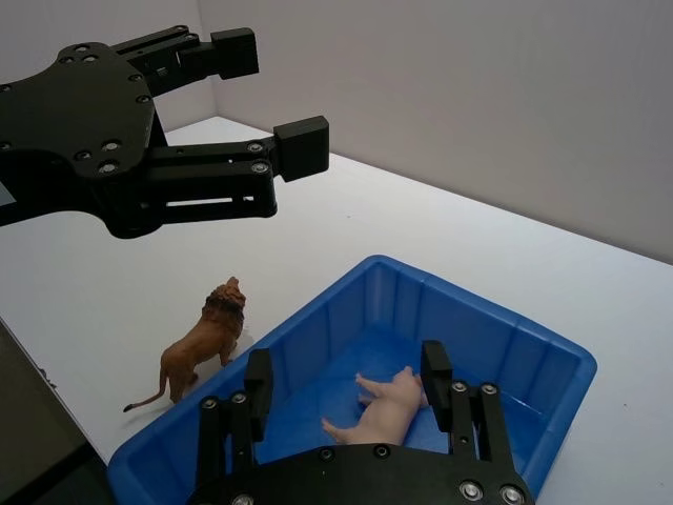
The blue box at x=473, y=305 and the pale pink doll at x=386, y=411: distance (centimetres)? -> 10 centimetres
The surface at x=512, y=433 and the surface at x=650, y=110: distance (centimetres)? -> 34 centimetres
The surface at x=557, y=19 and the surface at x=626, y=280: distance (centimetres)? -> 27 centimetres
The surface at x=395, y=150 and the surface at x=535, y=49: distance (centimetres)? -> 23 centimetres
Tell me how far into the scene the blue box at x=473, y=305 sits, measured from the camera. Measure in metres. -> 0.30 metres
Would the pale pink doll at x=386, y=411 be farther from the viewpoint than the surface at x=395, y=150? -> nope
